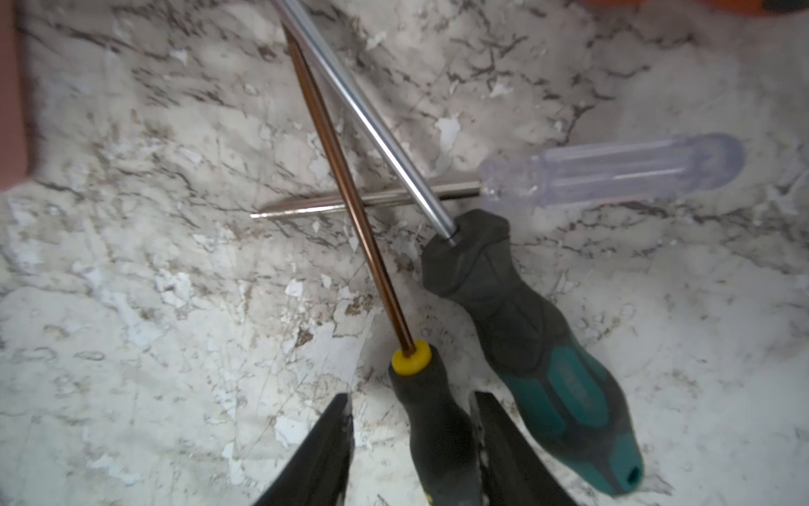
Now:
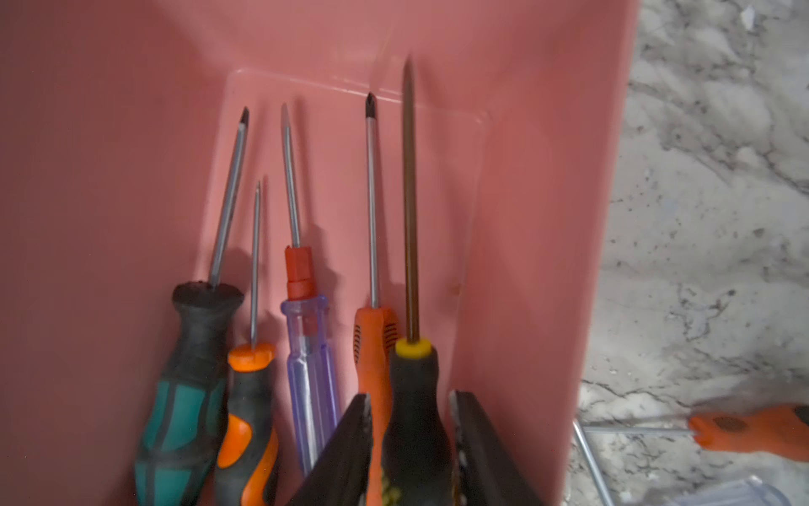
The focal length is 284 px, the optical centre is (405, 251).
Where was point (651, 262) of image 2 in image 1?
out of view
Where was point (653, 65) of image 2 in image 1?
out of view
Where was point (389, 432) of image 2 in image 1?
on the gripper
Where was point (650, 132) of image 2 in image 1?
out of view
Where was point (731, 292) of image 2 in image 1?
out of view
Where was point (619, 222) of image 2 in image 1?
out of view
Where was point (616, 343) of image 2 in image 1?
out of view
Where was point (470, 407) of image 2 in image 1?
on the gripper
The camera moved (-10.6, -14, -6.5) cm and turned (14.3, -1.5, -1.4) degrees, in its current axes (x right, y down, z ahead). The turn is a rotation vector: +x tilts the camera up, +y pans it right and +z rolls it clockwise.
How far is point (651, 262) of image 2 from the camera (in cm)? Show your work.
In image 1: out of view, so can't triangulate
Depth ≈ 15.8 cm
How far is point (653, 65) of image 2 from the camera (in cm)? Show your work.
In image 1: out of view, so can't triangulate
Depth ≈ 15.6 cm
